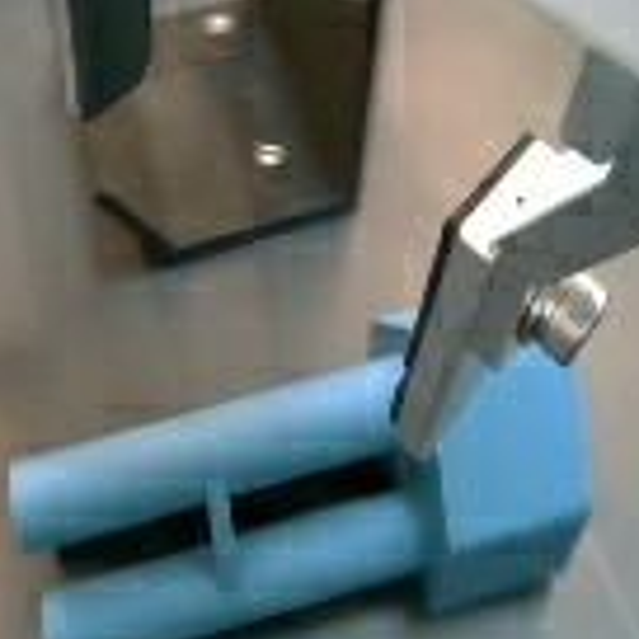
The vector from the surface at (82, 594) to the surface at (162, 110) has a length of 17.9 centimetres.
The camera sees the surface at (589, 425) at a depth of 26.5 centimetres.
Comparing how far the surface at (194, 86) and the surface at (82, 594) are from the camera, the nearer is the surface at (82, 594).
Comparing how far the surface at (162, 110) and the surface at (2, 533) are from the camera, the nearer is the surface at (2, 533).
